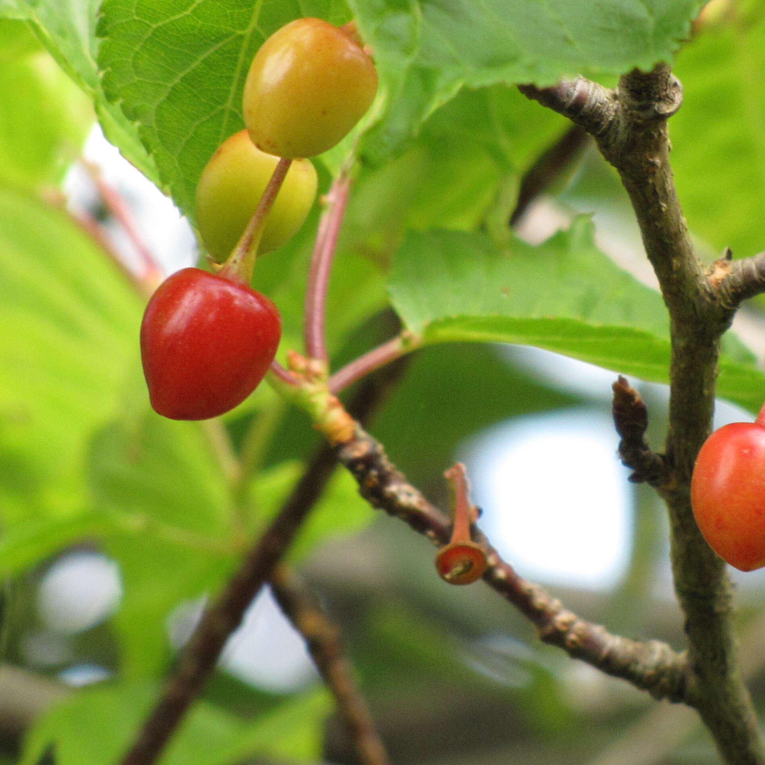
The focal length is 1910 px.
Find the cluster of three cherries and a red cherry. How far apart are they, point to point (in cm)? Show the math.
Cluster of three cherries: at (230, 193), depth ≈ 13.5 cm
Red cherry: at (205, 344), depth ≈ 12.9 cm
Offset in the image plane ≈ 1.0 cm
Depth offset = 13.5 - 12.9 = 0.6 cm
Distance = √(offset in the image plane² + depth offset²) = √(1.0² + 0.6²) = 1.2 cm
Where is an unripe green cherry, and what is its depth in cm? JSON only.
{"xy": [306, 88], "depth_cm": 12.0}
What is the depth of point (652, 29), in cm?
12.0
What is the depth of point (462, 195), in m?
0.211
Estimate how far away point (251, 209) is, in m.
0.136
